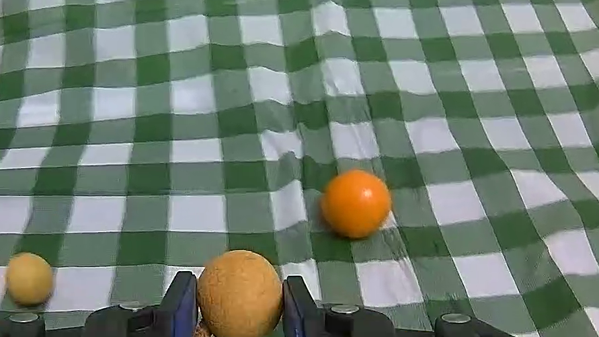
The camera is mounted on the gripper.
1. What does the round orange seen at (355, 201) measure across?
Roughly 38 mm.
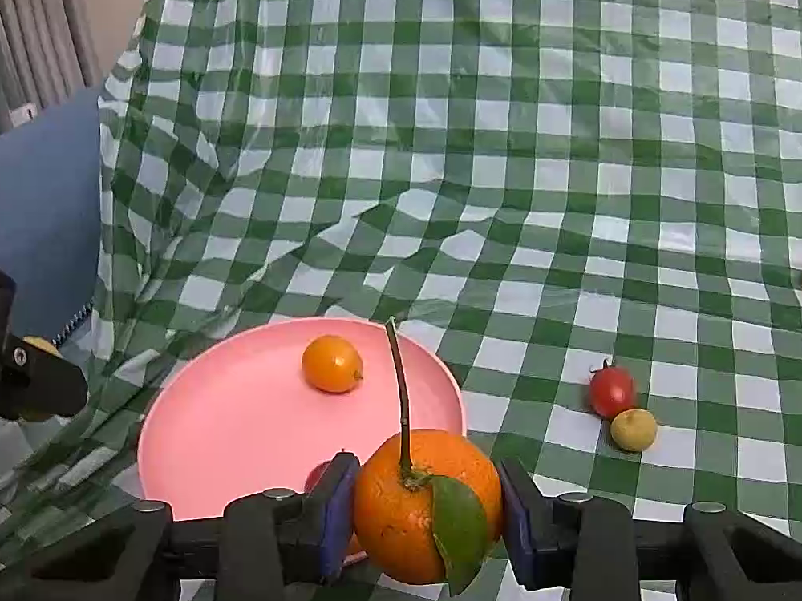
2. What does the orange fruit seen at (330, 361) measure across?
Roughly 41 mm.
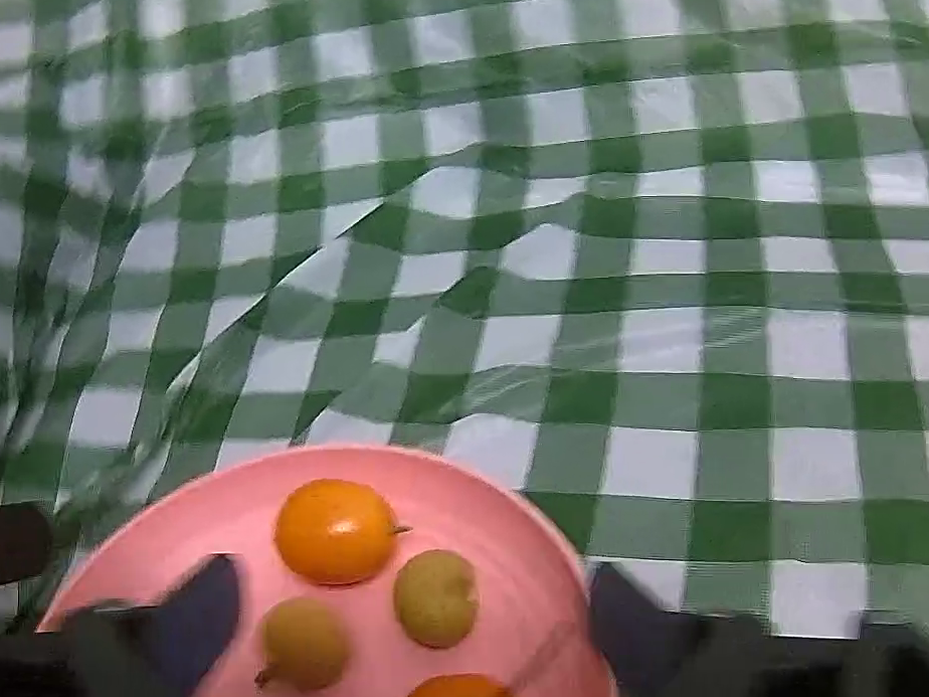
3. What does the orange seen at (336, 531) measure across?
Roughly 40 mm.
